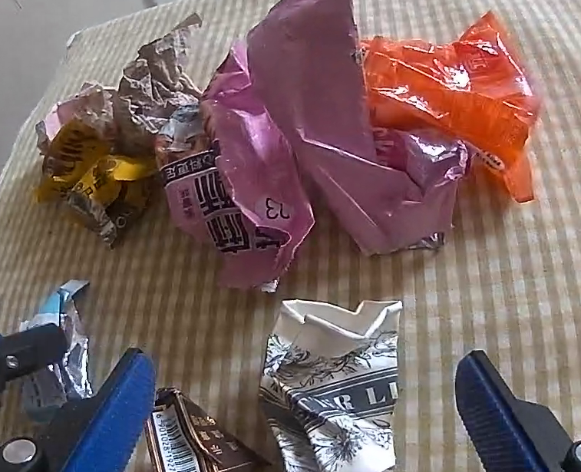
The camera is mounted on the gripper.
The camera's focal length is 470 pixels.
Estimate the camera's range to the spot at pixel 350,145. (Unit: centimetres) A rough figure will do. It's about 21 centimetres away.
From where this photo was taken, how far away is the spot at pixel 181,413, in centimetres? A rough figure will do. It's roughly 17 centimetres from the lens.
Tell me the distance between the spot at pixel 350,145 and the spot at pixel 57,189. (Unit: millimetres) 207 millimetres
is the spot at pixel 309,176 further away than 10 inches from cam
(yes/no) No
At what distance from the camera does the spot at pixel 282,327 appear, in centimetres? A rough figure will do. It's about 19 centimetres away.
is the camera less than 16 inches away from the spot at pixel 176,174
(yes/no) Yes
